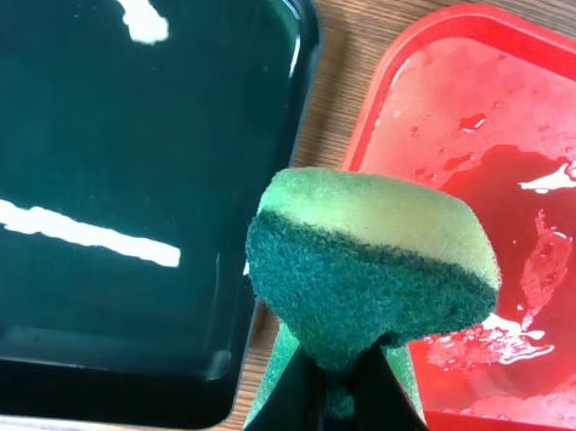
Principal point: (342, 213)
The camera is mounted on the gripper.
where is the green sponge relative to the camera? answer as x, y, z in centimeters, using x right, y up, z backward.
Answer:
(0.6, -1.1, -7.4)
